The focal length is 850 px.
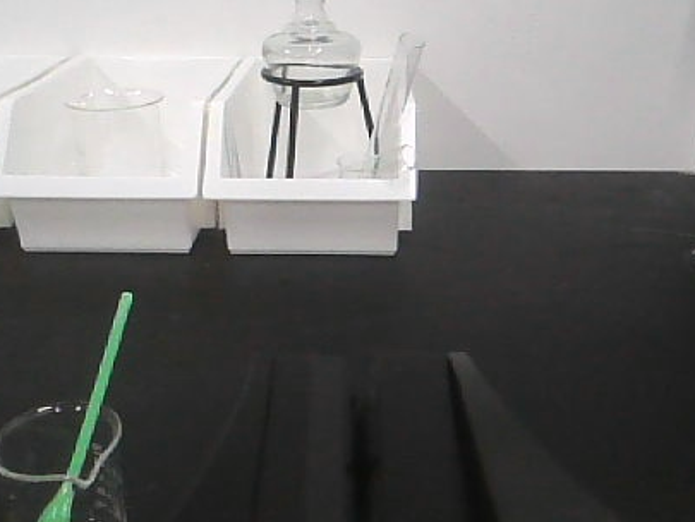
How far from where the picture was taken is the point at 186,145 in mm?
621

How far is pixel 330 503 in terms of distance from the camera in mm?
86

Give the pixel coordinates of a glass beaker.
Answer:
(60, 497)

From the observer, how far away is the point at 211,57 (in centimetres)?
79.0

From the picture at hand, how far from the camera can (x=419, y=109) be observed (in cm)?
80.7

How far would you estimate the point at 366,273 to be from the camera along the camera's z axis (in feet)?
2.000

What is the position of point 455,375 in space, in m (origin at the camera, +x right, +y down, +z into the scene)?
(0.014, 0.015, 0.110)

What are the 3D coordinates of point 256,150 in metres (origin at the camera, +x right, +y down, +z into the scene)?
(-0.082, -0.100, 0.759)

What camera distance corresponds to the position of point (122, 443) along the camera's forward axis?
0.433m

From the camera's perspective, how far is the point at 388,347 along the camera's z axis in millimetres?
517

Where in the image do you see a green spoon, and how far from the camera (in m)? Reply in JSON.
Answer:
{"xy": [93, 409], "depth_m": 0.355}

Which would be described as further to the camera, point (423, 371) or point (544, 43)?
point (544, 43)

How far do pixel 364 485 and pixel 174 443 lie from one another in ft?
1.179

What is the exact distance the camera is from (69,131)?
0.668 m

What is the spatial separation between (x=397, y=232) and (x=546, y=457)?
1.764ft

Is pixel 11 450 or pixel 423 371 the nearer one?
pixel 423 371

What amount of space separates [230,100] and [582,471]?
0.382 m

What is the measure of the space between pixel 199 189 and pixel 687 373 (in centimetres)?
34.0

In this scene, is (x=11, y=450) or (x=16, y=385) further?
(x=16, y=385)
